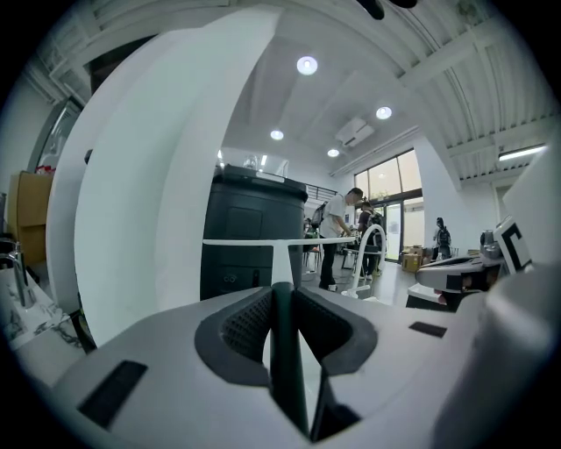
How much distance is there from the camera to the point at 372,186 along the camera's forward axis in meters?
5.44

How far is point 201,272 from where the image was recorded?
49.8 cm

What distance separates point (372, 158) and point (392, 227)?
310.8 cm

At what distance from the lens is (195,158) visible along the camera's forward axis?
0.740 feet

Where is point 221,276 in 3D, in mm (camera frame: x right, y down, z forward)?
(-258, 230, 515)

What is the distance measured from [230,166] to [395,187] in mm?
6228

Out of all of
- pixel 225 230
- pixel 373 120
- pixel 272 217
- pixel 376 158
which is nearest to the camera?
pixel 225 230

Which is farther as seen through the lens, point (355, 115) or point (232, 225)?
point (355, 115)

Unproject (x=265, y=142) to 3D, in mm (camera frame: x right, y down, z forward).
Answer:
(-711, -3459, 5149)

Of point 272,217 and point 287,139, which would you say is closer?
point 272,217

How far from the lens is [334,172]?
629.8 centimetres

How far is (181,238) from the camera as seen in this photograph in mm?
224

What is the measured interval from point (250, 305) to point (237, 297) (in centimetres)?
1.2

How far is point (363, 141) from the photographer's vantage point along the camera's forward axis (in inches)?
184.93

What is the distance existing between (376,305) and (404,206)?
5981 mm

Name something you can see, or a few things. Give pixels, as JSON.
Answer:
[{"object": "squeegee", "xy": [280, 251]}]

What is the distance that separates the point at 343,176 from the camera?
651.9cm

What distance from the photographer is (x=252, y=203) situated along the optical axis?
577mm
